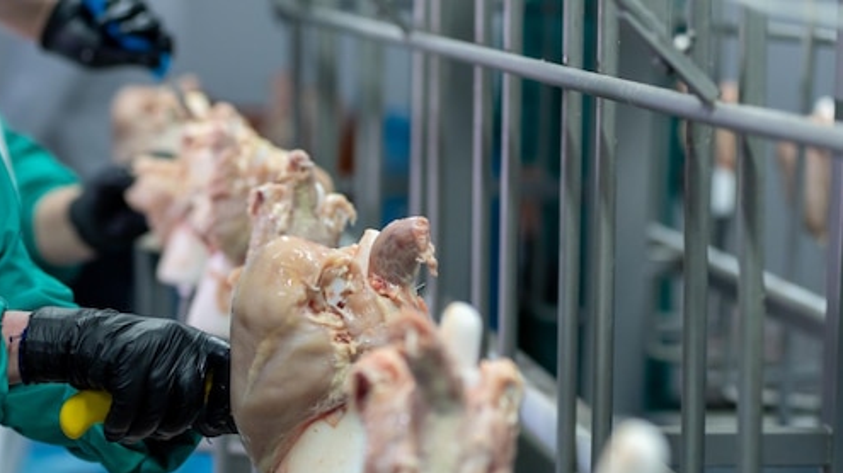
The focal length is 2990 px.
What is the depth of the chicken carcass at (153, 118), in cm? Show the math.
Edge pixels: (110, 111), (208, 111)
Actual size ≈ 23.3 cm
Apparent size = 208 − 110 = 98 px
Distance from the camera = focal length × actual size ÷ apparent size = 2990 × 23.3 ÷ 98 = 710.9 cm
